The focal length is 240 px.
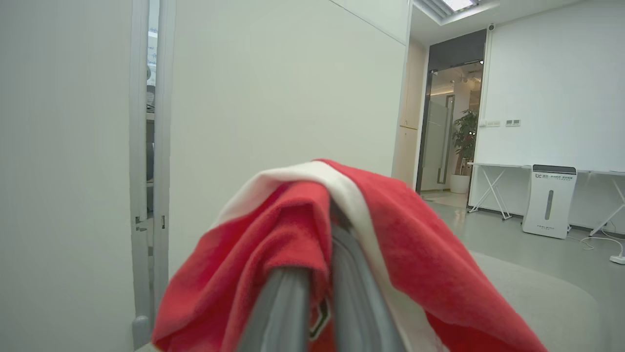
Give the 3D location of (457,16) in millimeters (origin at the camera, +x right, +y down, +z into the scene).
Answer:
(1858, -2038, 2956)

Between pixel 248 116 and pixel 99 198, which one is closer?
pixel 99 198

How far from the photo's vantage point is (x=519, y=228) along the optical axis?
2.57 m

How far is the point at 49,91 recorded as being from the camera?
0.47 meters

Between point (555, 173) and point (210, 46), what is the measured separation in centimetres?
297.7

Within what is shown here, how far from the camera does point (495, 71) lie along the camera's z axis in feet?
9.41

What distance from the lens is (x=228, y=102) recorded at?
684mm

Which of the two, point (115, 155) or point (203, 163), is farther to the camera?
point (203, 163)

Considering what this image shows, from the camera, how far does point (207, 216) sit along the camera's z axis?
693mm

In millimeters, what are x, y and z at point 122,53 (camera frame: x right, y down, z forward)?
(-441, -284, 533)

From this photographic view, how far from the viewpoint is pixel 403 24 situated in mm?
1090

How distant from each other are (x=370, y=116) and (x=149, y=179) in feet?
2.77

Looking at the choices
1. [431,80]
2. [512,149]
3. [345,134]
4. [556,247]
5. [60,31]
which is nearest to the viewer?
[60,31]

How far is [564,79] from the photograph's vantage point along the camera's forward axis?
7.593ft

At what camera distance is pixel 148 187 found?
60.3cm

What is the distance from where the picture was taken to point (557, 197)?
213.8 cm

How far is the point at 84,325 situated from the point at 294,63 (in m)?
0.92

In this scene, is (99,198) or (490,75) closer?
(99,198)

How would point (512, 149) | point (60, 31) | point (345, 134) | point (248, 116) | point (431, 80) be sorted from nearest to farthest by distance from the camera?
1. point (60, 31)
2. point (248, 116)
3. point (345, 134)
4. point (512, 149)
5. point (431, 80)

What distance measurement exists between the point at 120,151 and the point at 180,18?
0.36 metres

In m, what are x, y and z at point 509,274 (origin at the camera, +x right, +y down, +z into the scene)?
(0.598, 0.299, 0.702)

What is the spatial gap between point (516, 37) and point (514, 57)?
23.1 centimetres

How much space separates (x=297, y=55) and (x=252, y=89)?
0.679 feet
